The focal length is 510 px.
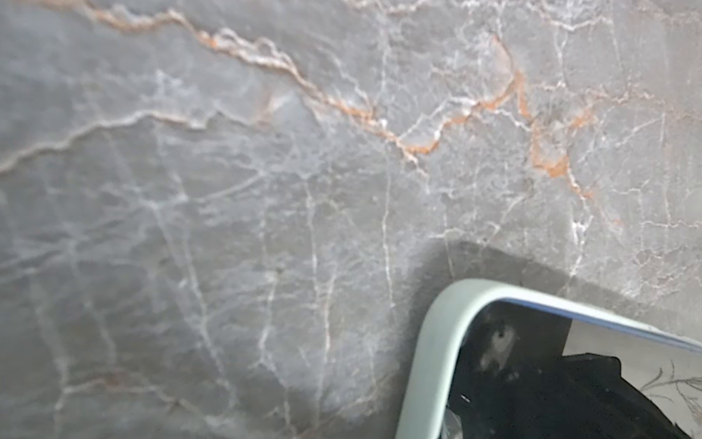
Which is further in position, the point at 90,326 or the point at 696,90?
the point at 696,90

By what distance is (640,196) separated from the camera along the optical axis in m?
0.15

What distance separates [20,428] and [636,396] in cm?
15.6

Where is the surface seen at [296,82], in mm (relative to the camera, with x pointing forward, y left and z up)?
(87, 9, 21)

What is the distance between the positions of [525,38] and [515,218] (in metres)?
0.04

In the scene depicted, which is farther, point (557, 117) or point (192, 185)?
point (557, 117)

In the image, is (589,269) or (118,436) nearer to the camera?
(118,436)

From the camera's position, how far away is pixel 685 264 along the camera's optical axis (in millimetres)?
178

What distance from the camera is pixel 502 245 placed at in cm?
11.9

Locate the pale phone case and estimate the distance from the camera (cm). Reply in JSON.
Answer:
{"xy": [420, 406], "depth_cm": 9.9}

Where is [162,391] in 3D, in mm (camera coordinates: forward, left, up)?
(77, 28, -24)

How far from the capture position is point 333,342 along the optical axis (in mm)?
93

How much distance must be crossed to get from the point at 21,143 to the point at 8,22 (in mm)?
14

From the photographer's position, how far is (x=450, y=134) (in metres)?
0.11

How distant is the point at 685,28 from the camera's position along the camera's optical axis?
0.17m

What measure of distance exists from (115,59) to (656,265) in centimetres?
16.9

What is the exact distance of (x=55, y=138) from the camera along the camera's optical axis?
6.8 centimetres

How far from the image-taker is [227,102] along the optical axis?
8.1cm
